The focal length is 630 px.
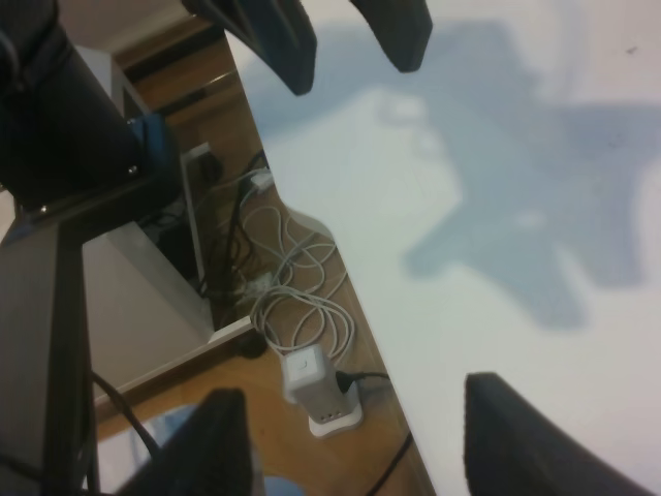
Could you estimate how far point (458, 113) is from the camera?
1.498ft

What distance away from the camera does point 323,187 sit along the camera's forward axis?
0.46 m

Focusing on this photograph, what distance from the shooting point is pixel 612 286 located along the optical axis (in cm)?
32.6

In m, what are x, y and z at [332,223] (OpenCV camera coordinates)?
(-0.001, -0.018, 0.430)

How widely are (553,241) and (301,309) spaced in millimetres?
1229

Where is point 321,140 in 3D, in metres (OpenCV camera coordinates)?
(-0.009, -0.086, 0.494)

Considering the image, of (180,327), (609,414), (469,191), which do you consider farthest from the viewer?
(180,327)

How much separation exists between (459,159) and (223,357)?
124.8cm

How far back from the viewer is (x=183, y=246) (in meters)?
1.77

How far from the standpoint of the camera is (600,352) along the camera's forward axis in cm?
30.6

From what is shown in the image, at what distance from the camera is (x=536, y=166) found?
397 millimetres

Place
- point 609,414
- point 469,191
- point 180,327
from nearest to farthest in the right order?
point 609,414
point 469,191
point 180,327

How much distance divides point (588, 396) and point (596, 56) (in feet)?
0.85

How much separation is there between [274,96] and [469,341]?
31.4 cm

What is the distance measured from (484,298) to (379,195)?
116mm

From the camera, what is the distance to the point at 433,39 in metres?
0.53

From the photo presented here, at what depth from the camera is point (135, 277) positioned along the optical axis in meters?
1.30

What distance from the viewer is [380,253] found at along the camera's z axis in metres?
0.40

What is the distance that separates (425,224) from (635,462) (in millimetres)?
181

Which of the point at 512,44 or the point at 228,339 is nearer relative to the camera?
the point at 512,44

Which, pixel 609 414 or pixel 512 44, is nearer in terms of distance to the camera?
pixel 609 414

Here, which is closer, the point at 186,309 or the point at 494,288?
the point at 494,288

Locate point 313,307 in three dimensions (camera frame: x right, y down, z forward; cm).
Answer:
(-4.8, 14.3, 155.0)
